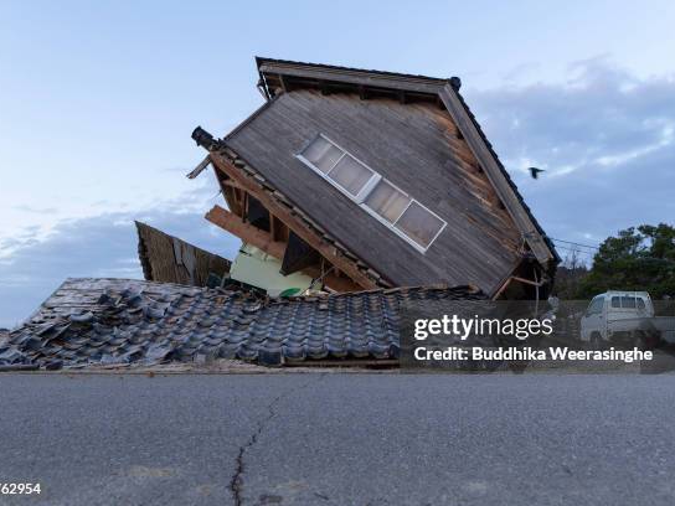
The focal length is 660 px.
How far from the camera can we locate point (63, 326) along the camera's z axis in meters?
9.30

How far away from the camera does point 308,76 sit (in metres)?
14.5

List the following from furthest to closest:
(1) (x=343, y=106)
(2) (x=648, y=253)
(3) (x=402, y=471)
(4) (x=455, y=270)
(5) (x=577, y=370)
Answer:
(2) (x=648, y=253) → (1) (x=343, y=106) → (4) (x=455, y=270) → (5) (x=577, y=370) → (3) (x=402, y=471)

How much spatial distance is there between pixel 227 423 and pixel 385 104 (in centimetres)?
1176

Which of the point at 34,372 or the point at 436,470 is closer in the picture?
the point at 436,470

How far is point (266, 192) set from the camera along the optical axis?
41.8ft

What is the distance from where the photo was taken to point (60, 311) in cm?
1013

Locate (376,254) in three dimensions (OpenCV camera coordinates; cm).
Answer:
(72, 3, 1221)

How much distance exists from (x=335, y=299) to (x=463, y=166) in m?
4.66

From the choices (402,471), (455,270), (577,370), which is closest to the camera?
(402,471)

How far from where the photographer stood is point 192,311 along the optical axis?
10.1 meters

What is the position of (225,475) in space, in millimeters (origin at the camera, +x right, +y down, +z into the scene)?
(-453, 899, 2660)

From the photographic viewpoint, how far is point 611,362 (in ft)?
41.7

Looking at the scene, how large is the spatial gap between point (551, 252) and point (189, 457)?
1063cm

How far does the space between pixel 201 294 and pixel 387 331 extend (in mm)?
3464

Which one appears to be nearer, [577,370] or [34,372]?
[34,372]

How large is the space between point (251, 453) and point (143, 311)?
7.52 metres

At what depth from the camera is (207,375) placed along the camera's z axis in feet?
23.3

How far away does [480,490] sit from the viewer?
2.52 metres

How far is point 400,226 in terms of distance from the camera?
12.7 m

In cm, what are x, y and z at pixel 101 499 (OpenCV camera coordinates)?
(-87, 91, 243)

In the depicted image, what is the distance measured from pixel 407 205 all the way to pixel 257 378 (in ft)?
23.0

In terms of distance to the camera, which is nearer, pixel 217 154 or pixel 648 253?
pixel 217 154
